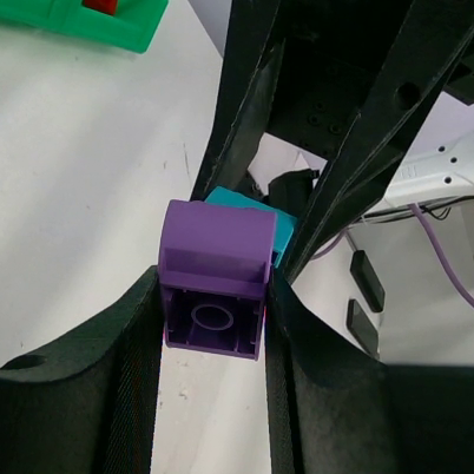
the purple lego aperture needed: 3.1 centimeters
